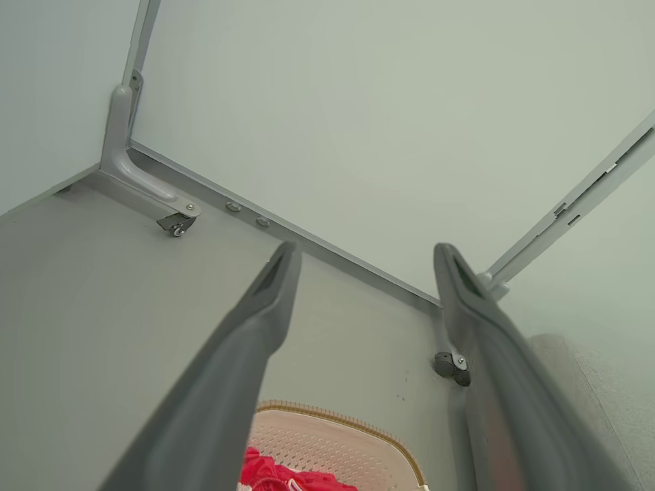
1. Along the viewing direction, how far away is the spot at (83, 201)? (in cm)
71.2
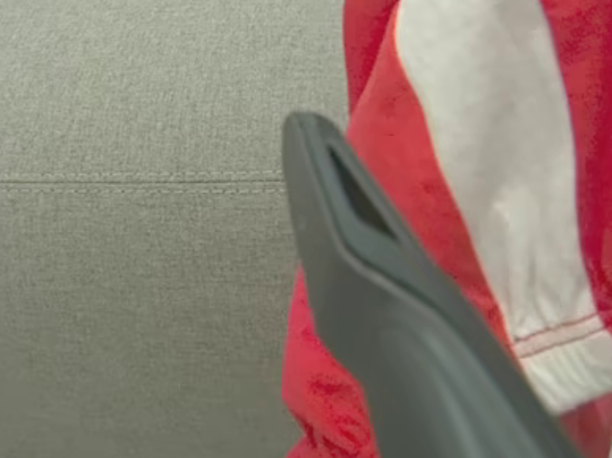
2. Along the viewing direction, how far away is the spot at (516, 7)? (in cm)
17.8
